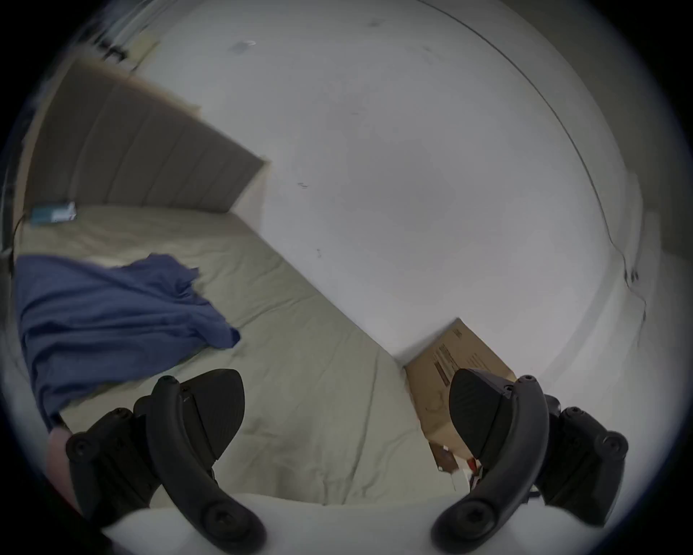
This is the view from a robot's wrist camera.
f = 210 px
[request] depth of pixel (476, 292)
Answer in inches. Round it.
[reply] 46 in.
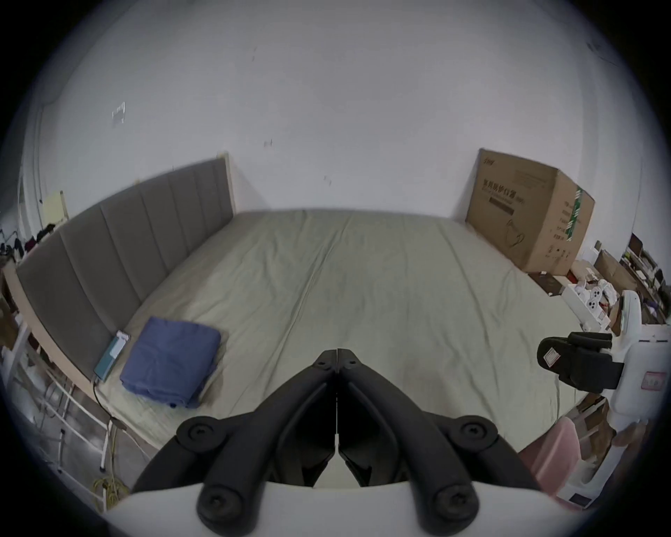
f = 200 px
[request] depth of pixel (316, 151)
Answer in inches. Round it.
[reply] 38 in.
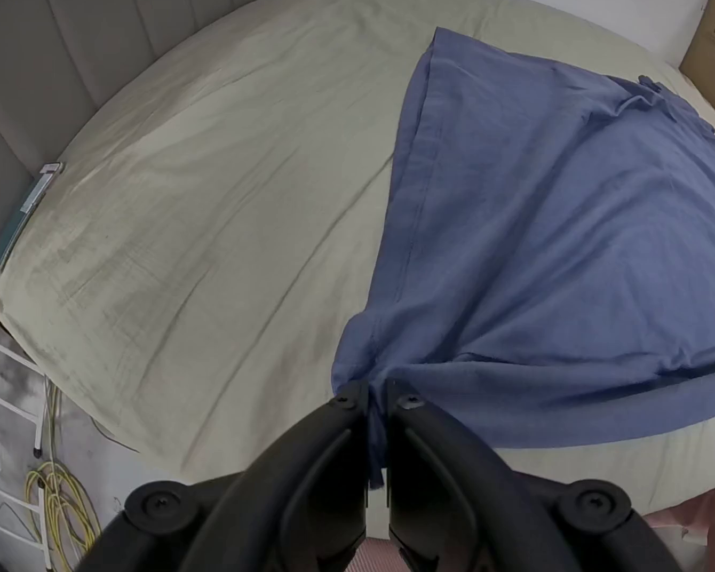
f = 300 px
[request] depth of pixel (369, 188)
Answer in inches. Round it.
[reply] 8 in.
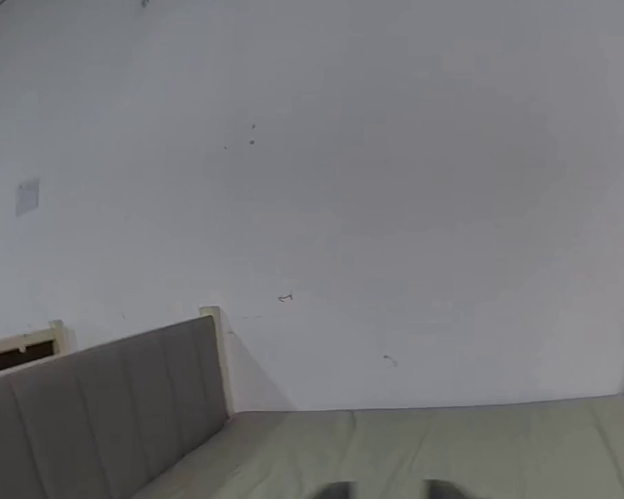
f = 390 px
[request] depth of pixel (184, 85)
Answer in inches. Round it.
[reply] 57 in.
